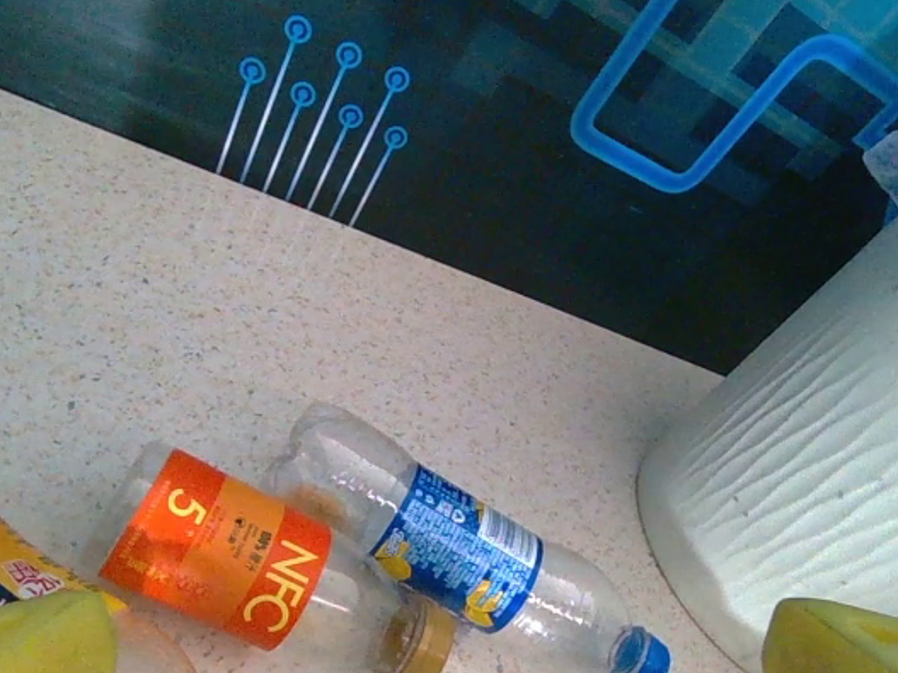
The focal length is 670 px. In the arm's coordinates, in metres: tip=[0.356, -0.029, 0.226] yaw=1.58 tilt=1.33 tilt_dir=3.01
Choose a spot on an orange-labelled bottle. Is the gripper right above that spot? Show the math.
Orange-labelled bottle: at (224, 566)
Where the gripper would land: below the image
Gap right in the image ≈ -0.005 m
Gap up in the image ≈ 0.093 m
Image right, in the arm's axes = (cos(yaw), sin(yaw)) = (cos(1.58), sin(1.58)) = (-0.009, 1.000)
Image up, in the arm's axes = (-sin(yaw), cos(yaw)) = (-1.000, -0.009)
Move = gap right · image right + gap up · image up = -0.005 · (-0.009, 1.000) + 0.093 · (-1.000, -0.009) = (-0.093, -0.006) m
Target = tip + move = (0.356, -0.029) + (-0.093, -0.006) = (0.263, -0.035) m
Length of the move = √((-0.093)² + (-0.006)²) = 0.093 m
Lined up (within 0.02 m)? 0.093 ≥ 0.02, so no
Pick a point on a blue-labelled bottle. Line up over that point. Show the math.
Blue-labelled bottle: at (462, 549)
Where the gripper would land: below the image
Gap right in the image ≈ 0.101 m
Gap up in the image ≈ 0.134 m
Image right, in the arm's axes = (cos(yaw), sin(yaw)) = (cos(1.58), sin(1.58)) = (-0.009, 1.000)
Image up, in the arm's axes = (-sin(yaw), cos(yaw)) = (-1.000, -0.009)
Move = gap right · image right + gap up · image up = 0.101 · (-0.009, 1.000) + 0.134 · (-1.000, -0.009) = (-0.135, 0.100) m
Target = tip + move = (0.356, -0.029) + (-0.135, 0.100) = (0.221, 0.071) m
Length of the move = √((-0.135)² + 0.100²) = 0.168 m
Lined up to begin with (within 0.02 m)? 0.168 ≥ 0.02, so no
